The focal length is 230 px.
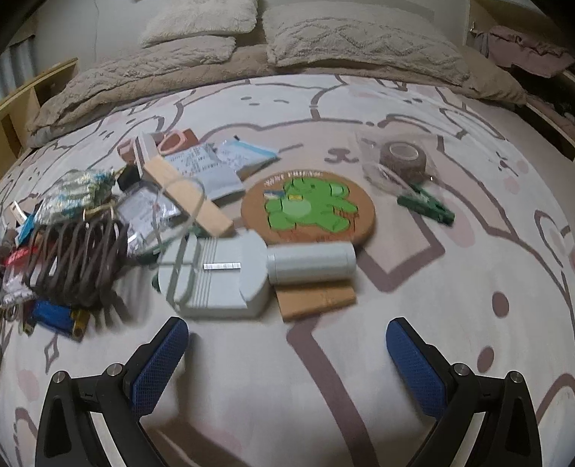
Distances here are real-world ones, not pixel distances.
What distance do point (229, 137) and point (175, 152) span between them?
0.079 meters

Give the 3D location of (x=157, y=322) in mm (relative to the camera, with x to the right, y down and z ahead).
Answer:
(-77, 51, 114)

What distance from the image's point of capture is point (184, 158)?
7.44 inches

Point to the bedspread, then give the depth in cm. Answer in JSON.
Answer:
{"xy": [456, 279], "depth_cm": 12.5}

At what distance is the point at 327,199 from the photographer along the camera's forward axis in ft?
0.546

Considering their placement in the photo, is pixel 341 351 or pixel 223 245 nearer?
pixel 341 351

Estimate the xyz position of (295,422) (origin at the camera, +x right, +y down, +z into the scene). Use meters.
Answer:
(0.004, 0.085, 0.080)

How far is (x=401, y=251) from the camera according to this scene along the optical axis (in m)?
0.144

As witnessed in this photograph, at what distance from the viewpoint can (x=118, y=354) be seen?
3.87 inches

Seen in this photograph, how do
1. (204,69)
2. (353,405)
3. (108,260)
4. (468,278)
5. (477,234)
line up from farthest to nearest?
(204,69) > (477,234) > (468,278) > (108,260) > (353,405)

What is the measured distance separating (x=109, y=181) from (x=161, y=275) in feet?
0.430

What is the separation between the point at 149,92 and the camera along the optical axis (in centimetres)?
47.1

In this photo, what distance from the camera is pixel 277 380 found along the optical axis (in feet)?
0.311

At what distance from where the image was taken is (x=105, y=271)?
101mm

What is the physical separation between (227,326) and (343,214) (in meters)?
0.102

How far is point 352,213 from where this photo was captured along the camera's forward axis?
0.508 ft

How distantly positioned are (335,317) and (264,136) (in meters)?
0.214

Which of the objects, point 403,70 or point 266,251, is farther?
point 403,70
